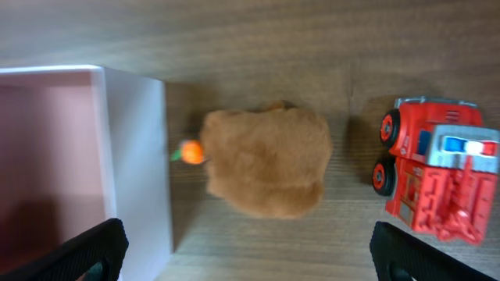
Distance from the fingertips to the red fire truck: 14.4 centimetres.
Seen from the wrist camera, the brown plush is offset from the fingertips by 1.5 centimetres right.
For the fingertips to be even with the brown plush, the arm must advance 9.8 centimetres.
